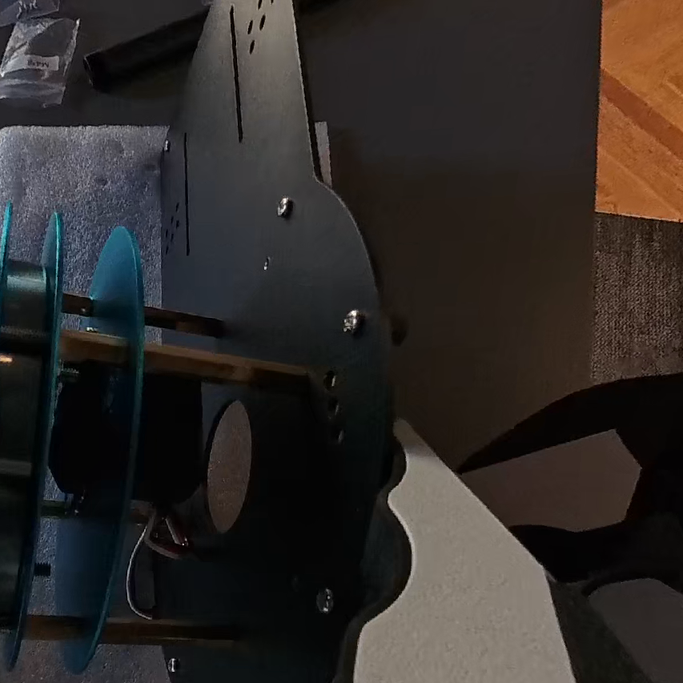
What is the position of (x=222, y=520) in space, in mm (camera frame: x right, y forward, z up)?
(-32, 171, -49)

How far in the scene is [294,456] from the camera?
0.483ft

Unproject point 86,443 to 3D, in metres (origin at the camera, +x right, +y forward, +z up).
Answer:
(-0.062, 0.147, -0.024)

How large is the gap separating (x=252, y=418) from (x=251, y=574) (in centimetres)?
4.1

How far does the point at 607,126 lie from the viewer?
1990 mm

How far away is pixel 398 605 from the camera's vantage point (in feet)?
0.274

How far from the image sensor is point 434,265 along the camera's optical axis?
1.098 ft

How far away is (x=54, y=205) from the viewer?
316mm

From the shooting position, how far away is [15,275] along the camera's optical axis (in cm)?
12.4

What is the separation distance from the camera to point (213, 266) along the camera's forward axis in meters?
0.223

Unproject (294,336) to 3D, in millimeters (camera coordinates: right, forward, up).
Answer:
(-12, 160, 0)

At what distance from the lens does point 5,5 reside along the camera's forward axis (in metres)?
0.384

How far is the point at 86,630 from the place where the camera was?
131 mm
